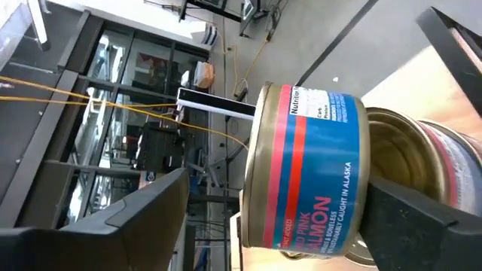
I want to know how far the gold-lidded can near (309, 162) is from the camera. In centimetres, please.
Somewhere near 8.4 centimetres.

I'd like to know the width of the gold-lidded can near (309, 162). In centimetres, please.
About 4.2 centimetres.

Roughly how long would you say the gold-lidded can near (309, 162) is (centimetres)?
Probably 6.8 centimetres.

